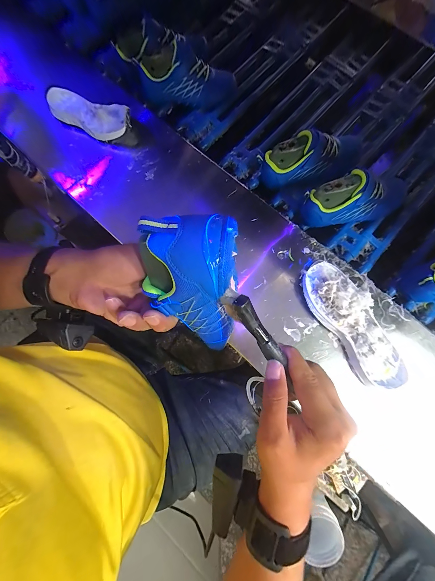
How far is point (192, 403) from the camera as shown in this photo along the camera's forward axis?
18.67 inches

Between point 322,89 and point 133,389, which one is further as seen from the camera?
point 322,89

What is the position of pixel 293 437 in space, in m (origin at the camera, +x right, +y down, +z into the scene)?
(0.065, 0.126, 0.202)

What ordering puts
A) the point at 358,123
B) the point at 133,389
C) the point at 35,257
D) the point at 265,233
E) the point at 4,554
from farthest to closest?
1. the point at 358,123
2. the point at 265,233
3. the point at 133,389
4. the point at 35,257
5. the point at 4,554

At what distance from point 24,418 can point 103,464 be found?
0.097 m

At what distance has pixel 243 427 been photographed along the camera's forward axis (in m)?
0.470

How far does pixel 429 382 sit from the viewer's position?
1.227 feet

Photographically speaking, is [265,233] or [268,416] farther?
[265,233]

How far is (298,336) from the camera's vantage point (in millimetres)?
387

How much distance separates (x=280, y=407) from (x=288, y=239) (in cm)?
30.6

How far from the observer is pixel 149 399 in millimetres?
378

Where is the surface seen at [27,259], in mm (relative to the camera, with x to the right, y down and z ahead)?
(-205, -34, 253)

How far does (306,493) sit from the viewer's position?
0.693 ft

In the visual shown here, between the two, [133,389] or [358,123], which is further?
[358,123]

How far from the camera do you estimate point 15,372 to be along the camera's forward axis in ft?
0.821

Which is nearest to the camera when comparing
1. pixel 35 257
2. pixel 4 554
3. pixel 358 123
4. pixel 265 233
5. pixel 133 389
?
pixel 4 554

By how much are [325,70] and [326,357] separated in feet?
2.061

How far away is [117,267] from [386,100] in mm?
684

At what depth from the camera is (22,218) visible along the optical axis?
1.664ft

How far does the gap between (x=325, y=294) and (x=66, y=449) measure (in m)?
0.389

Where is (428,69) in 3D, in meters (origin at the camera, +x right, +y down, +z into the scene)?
(0.491, -0.513, 0.545)

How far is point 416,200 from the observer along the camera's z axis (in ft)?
1.554

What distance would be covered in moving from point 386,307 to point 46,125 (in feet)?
2.504
